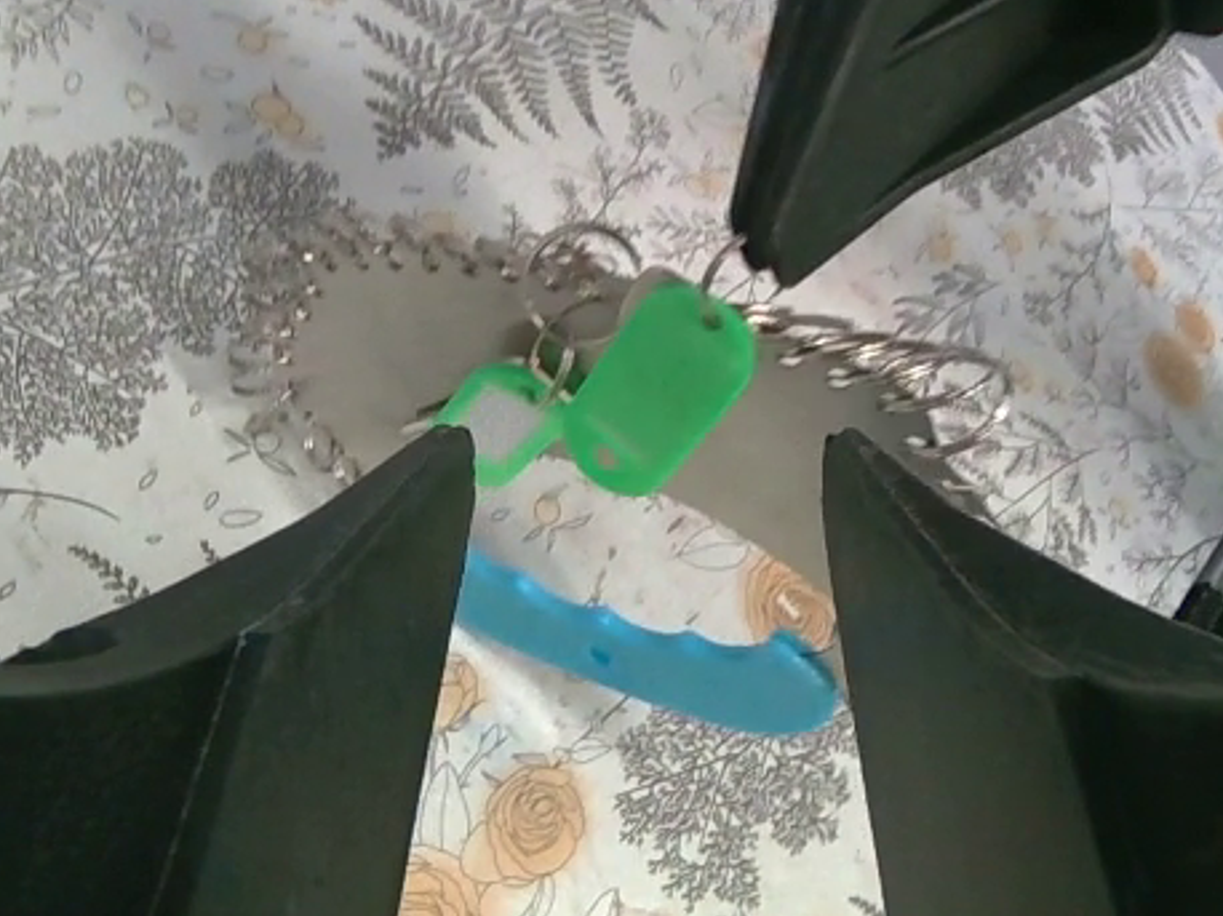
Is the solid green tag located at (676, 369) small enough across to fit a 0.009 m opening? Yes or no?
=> No.
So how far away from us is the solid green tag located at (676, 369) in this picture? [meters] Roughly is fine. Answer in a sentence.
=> Looking through the camera, the solid green tag located at (676, 369) is about 0.16 m away.
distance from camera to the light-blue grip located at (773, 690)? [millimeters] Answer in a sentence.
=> Looking through the camera, the light-blue grip located at (773, 690) is about 217 mm away.
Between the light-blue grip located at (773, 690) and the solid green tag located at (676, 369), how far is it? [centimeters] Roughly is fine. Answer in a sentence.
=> The solid green tag located at (676, 369) and the light-blue grip located at (773, 690) are 9 cm apart.
